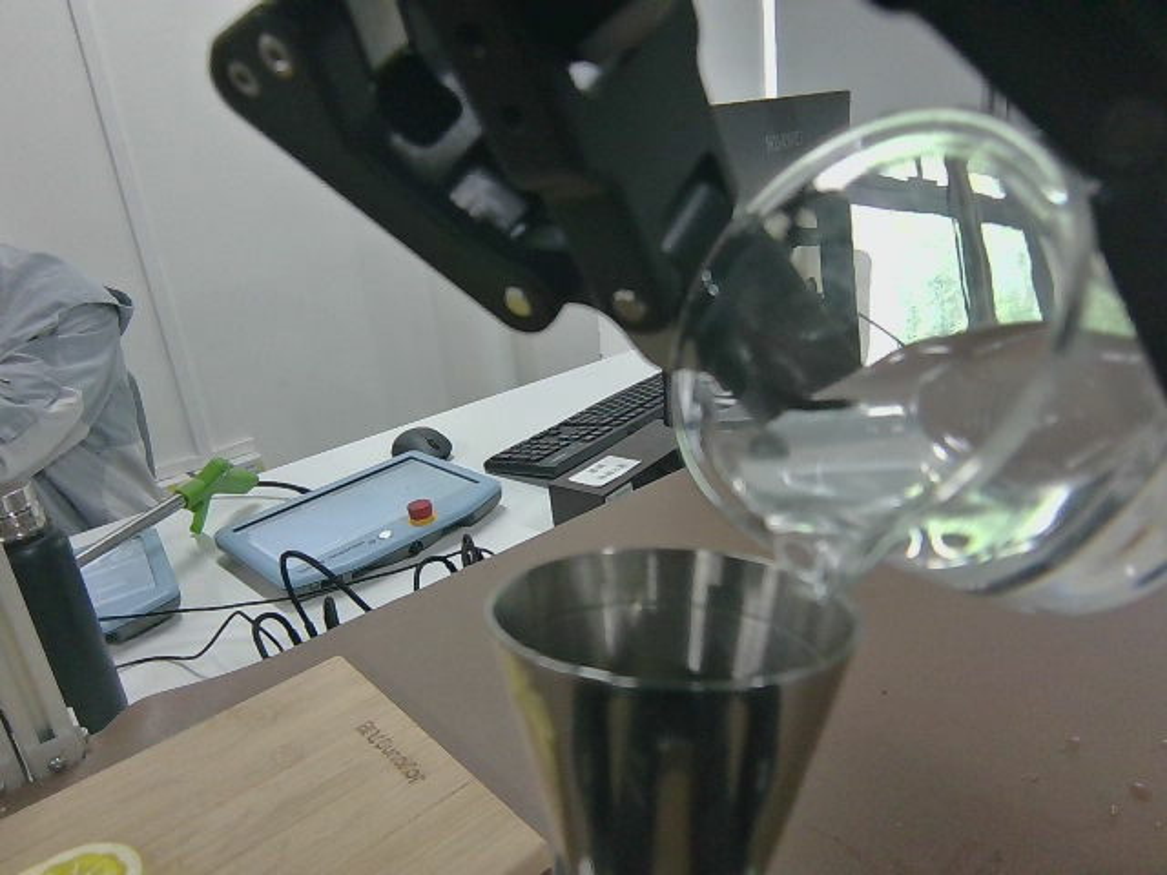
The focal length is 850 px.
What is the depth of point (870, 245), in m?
0.113
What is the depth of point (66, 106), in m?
2.084
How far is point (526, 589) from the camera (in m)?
0.118
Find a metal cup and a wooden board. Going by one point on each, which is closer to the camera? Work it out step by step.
Metal cup: at (670, 702), depth: about 8.9 cm
Wooden board: at (239, 782), depth: about 47.7 cm
Comparison: 8.9 < 47.7
Closer: metal cup
